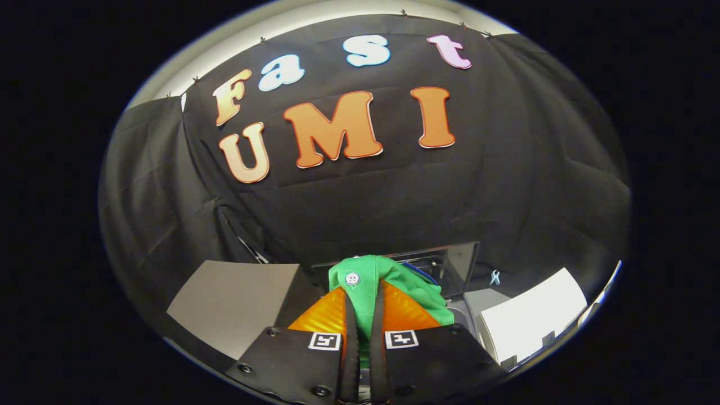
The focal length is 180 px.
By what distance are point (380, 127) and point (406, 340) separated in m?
0.79

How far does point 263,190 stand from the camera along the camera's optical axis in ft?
2.92

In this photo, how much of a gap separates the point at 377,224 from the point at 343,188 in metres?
0.27

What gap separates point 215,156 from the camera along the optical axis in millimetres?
785

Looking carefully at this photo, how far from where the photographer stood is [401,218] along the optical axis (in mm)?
912

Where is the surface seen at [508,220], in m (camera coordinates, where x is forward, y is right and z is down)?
(0.845, 0.854, 0.071)

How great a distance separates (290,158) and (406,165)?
1.756 feet

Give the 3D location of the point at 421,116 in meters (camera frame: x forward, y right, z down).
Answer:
(0.653, 0.239, -0.453)

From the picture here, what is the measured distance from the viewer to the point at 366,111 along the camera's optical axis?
65.8cm

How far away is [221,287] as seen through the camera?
319 millimetres

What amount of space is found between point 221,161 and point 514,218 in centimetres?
178.1

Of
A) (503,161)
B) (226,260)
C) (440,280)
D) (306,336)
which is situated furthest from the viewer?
(226,260)

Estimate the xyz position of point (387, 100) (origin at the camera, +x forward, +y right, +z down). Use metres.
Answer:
(0.631, 0.096, -0.518)

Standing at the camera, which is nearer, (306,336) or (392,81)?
(306,336)

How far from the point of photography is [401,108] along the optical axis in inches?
25.35

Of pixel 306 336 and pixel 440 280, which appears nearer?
pixel 306 336

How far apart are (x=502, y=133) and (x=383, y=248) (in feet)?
3.15

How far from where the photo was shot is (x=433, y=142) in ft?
2.33

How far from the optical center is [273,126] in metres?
0.69

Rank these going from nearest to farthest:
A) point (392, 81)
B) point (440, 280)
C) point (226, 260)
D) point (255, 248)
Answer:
point (440, 280) < point (392, 81) < point (226, 260) < point (255, 248)

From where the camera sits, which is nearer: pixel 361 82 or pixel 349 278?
pixel 349 278

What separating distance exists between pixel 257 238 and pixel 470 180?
139.5 cm

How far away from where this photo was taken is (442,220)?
0.90m
